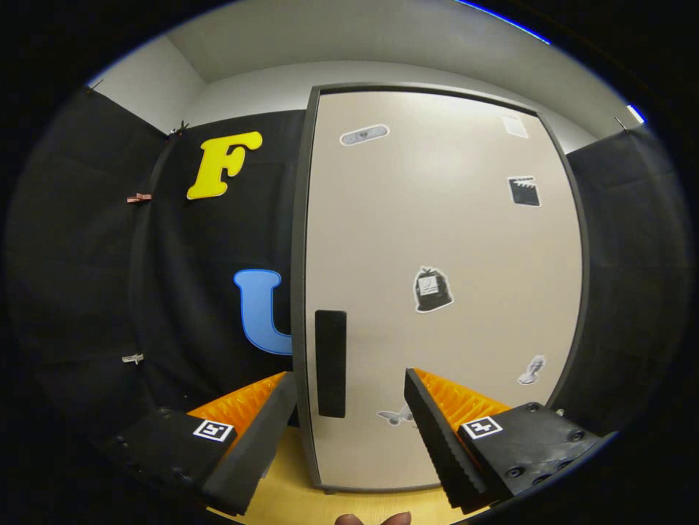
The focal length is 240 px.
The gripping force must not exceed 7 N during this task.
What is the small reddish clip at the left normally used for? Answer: Fastening or holding things together.
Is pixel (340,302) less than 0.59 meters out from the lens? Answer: Yes.
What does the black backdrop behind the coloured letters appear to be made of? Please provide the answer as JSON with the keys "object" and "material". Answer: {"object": "black backdrop", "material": "fabric"}
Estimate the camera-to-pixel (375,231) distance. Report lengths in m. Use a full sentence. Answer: The distance between the lens and pixel (375,231) is 0.283 meters.
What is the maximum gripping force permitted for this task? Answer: 7 N.
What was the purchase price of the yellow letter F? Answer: The price of the yellow letter cannot be determined from the photo.
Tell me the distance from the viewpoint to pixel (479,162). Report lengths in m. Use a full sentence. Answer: Pixel (479,162) sits 0.283 meters from the camera.
